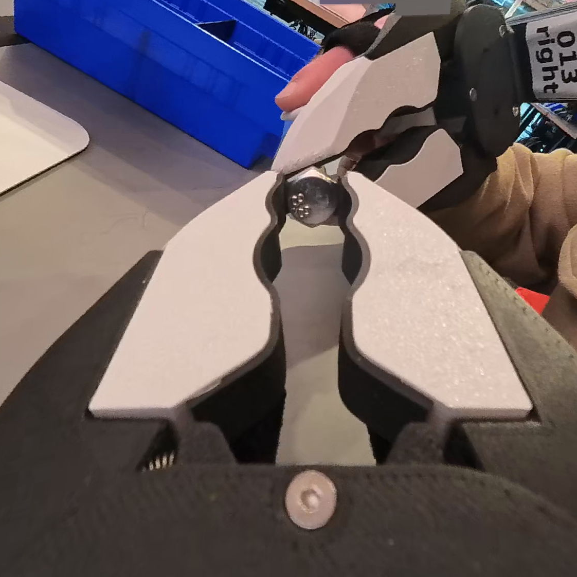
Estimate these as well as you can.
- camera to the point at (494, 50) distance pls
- Approximately 17.6 centimeters.
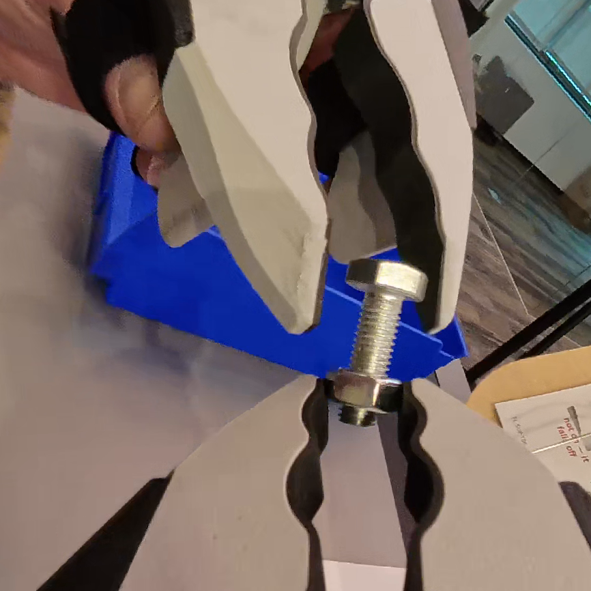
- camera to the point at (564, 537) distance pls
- Approximately 7.3 centimeters.
